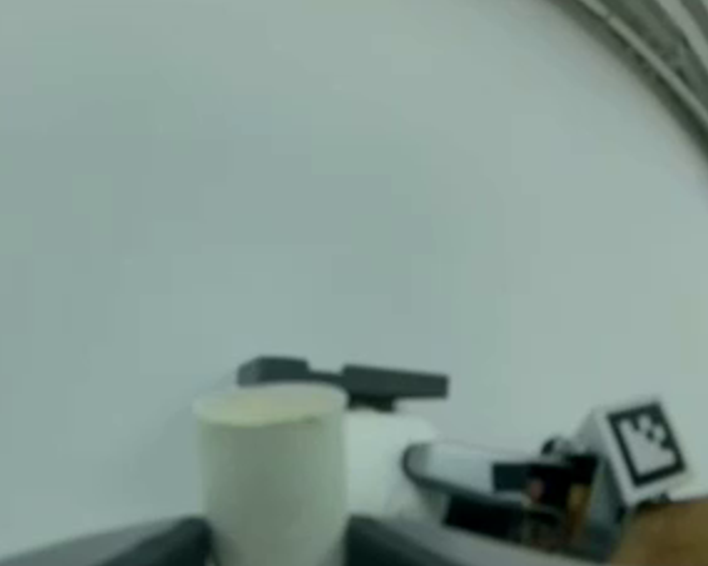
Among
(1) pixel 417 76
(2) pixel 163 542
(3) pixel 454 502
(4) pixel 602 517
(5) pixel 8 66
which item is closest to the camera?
(2) pixel 163 542

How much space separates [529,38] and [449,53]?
436mm

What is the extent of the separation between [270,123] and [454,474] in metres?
0.403

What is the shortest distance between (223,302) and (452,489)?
0.247m

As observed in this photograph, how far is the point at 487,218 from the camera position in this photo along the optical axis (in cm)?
55.3

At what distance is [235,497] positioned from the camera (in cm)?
8.4

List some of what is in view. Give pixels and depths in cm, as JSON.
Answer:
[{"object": "tube", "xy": [277, 519], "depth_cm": 8.4}, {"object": "holder", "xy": [342, 377], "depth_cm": 26.5}]

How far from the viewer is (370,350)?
394 mm

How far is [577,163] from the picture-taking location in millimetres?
774

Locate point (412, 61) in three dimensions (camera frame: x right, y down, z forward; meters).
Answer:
(0.106, -0.369, 0.602)

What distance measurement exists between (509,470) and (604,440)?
2.49 inches

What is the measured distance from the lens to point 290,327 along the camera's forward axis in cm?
35.9

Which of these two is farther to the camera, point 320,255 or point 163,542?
point 320,255

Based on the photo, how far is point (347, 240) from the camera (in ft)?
1.386

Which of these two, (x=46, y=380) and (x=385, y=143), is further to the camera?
(x=385, y=143)

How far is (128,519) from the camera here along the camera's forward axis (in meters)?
0.236

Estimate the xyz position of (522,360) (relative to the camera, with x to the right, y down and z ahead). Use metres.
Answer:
(0.233, 0.101, 0.504)

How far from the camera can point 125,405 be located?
266 millimetres
